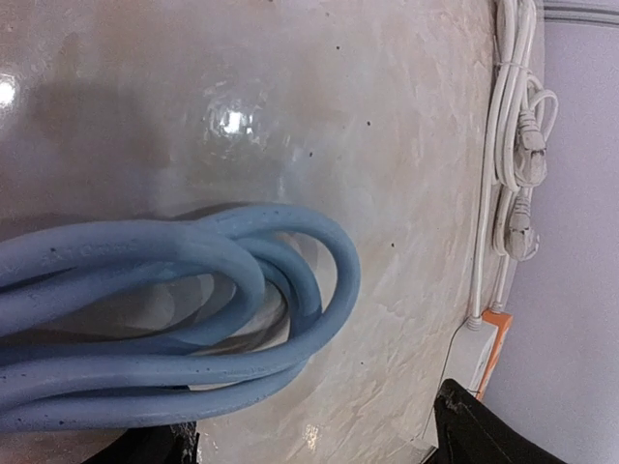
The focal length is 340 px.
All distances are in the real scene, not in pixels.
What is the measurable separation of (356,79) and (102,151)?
9.0 cm

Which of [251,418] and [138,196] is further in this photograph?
[251,418]

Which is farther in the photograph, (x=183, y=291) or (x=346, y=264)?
(x=346, y=264)

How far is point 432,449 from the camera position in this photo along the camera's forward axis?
399 mm

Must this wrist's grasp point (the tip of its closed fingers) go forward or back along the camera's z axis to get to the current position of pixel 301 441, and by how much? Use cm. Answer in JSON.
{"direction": "forward", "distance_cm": 5.4}

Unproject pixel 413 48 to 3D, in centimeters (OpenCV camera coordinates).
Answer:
(4.8, -8.5, 13.8)

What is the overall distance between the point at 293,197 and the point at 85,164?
0.064 metres

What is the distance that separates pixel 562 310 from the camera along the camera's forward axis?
449mm

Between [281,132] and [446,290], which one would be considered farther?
[446,290]

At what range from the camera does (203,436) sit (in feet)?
0.341

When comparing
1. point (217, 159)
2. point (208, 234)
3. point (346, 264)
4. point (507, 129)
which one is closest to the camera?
point (208, 234)

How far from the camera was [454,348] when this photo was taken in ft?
0.912

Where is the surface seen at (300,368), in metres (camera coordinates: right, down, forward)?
(-0.003, 0.043, 0.101)

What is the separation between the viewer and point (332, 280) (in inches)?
4.99

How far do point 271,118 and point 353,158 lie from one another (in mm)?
41

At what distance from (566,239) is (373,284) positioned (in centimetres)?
48.4

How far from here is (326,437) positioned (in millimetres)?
165

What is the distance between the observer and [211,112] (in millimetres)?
82

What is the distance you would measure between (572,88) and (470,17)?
1.429ft

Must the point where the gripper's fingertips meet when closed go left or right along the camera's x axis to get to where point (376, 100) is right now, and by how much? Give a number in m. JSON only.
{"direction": "right", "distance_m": 0.025}

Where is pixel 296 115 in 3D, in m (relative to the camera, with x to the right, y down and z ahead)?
(-0.004, -0.036, 0.102)

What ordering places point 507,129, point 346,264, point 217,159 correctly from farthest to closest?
1. point 507,129
2. point 346,264
3. point 217,159

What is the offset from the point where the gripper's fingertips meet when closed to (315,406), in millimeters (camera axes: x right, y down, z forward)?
(1, 32, 54)

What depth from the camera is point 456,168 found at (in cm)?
19.5

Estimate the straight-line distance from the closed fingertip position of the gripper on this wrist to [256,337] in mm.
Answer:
29

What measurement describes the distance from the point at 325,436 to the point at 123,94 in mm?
181

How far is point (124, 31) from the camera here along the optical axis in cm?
6.0
